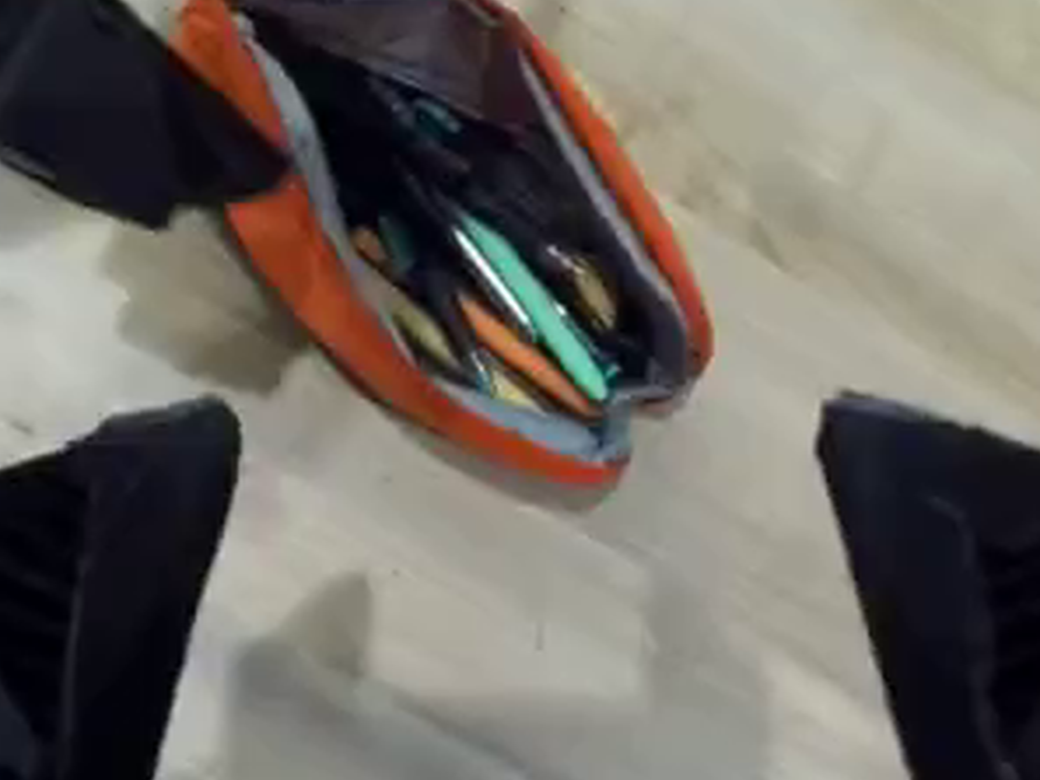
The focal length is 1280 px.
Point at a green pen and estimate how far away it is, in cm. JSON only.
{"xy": [541, 306], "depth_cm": 46.0}
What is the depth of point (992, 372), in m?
0.531
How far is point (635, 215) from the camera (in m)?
0.415
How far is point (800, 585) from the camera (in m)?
0.497
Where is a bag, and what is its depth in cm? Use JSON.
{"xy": [453, 236], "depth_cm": 46.3}
